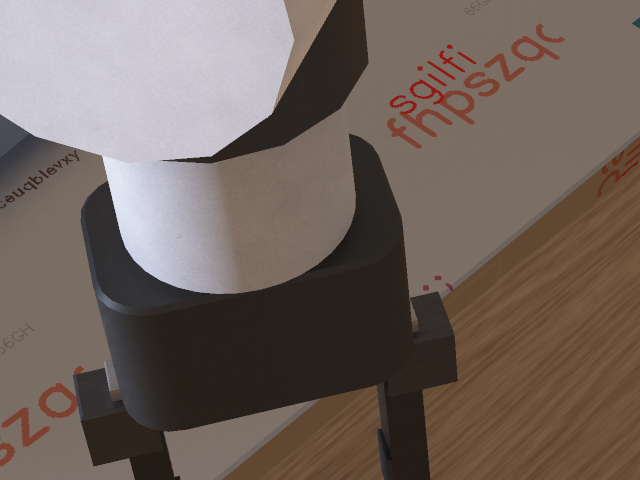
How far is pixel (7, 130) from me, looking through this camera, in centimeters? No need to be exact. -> 108 centimeters.
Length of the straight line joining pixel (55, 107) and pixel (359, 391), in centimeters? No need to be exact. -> 58 centimeters.
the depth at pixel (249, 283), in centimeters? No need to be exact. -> 51 centimeters.
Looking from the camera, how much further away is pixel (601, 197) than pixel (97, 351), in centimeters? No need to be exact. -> 120 centimeters.
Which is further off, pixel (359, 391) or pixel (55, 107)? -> Pixel (359, 391).
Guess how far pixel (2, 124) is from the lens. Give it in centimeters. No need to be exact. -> 107 centimeters.
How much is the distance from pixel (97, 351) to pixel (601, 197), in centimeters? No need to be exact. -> 128 centimeters.
